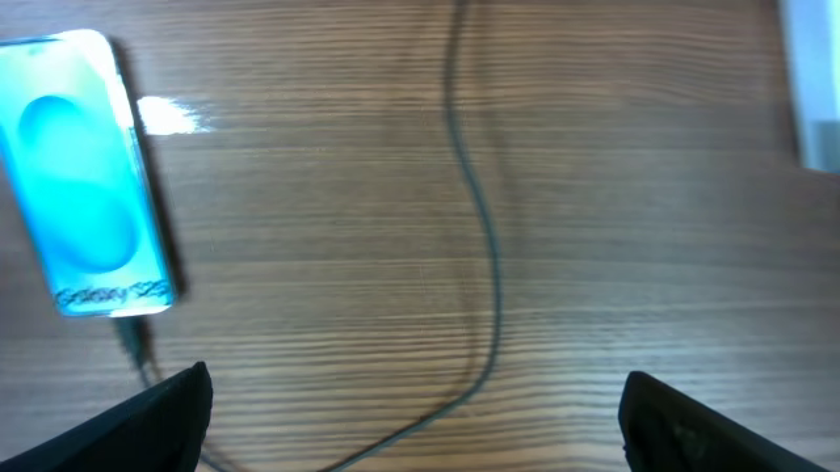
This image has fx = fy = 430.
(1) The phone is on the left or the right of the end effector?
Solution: left
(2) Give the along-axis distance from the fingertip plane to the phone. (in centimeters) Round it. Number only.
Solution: 14
